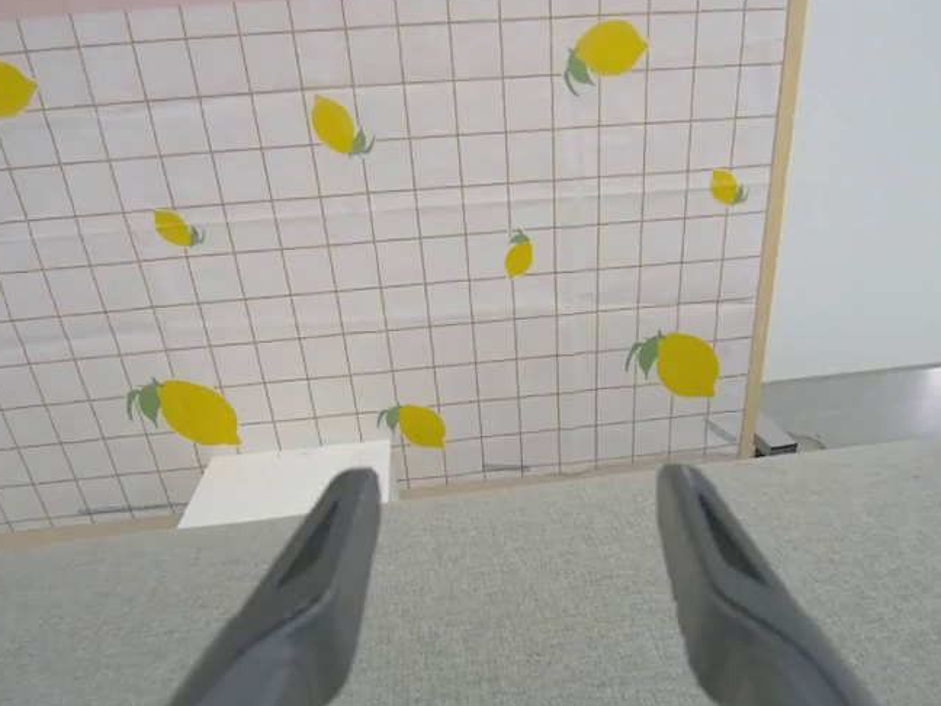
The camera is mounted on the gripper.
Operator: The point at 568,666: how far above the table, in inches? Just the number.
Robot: 0.0
